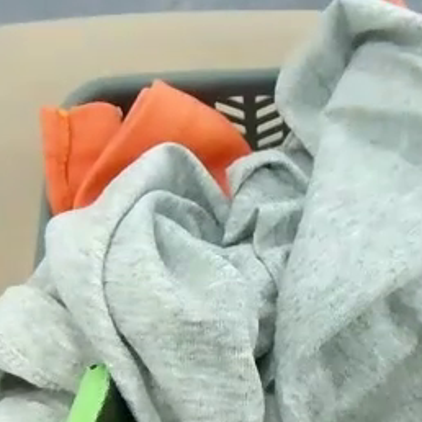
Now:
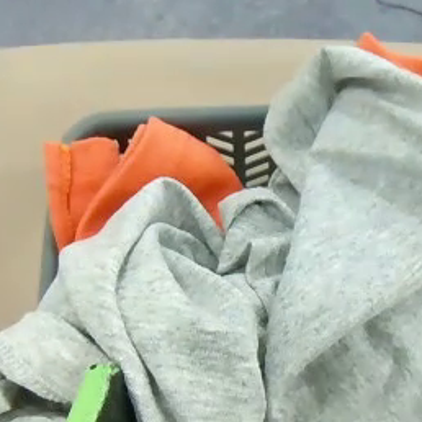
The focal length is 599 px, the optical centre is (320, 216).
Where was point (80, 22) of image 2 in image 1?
[95, 8]
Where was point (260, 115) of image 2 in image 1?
[272, 77]
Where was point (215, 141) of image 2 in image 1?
[224, 107]
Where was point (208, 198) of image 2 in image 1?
[216, 165]
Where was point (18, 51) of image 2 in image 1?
[24, 27]
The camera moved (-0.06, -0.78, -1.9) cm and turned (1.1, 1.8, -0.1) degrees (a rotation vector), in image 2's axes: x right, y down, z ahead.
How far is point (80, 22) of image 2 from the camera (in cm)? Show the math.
In image 1: (95, 8)
Lens distortion: too large to triangulate
Estimated depth ≈ 150.9 cm
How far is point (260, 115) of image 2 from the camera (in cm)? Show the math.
In image 1: (272, 77)
Lens distortion: small
Corrected for the turn = (272, 77) rotated by (-1.1, -1.8, 0.1) degrees = (253, 89)
Parallax in y = 89 − 115 = -26 px
Pixels from centre = 89 − 216 = -127 px
Depth = (focal length × move down − pixels from centre × move ahead) ÷ parallax = (599 × (-0.78) − (-127) × (-1.9)) ÷ (-26) = (-467.22 − 241.3) ÷ (-26) = -708.52 ÷ (-26) = 27.3 cm
